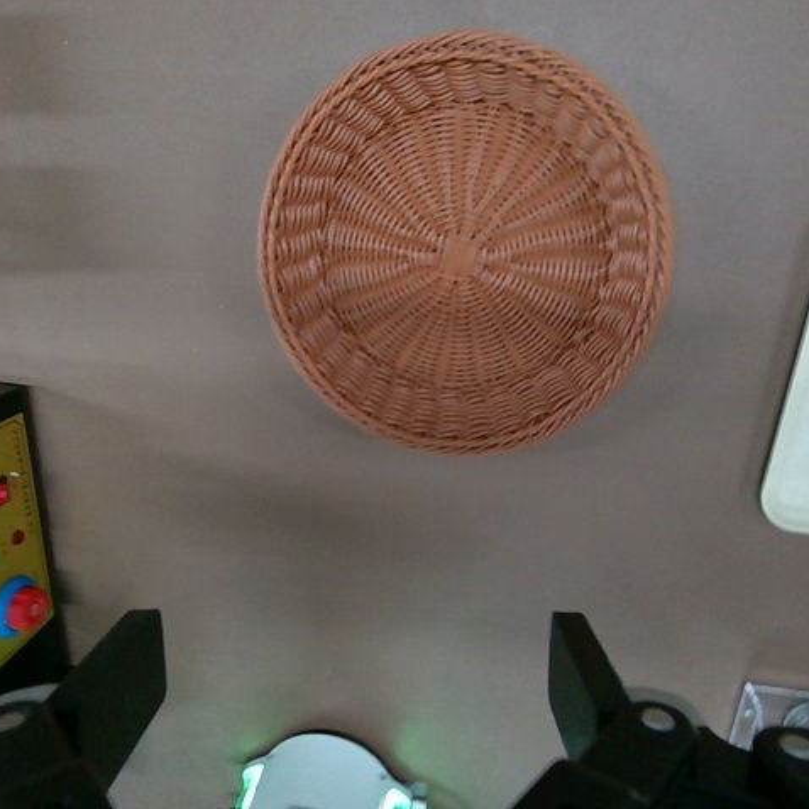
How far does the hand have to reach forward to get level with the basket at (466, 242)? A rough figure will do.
roughly 14 in
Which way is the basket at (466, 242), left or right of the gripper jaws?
right
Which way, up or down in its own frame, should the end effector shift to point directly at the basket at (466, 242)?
up
